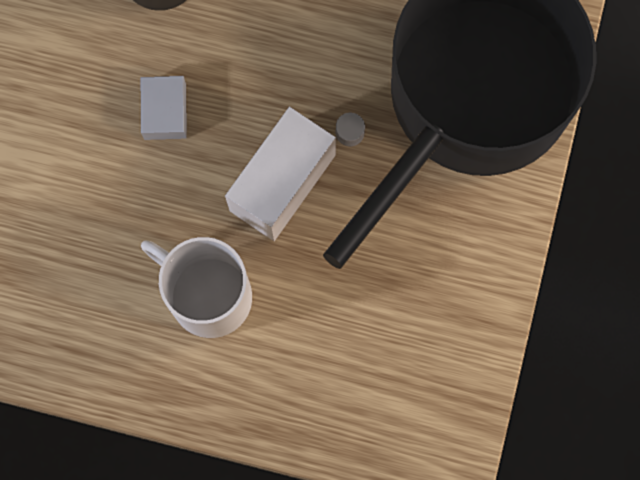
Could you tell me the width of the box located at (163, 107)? ~0.05 metres
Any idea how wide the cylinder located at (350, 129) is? ~0.03 metres
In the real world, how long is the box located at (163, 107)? ~0.06 metres
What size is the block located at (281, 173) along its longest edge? ~0.12 metres
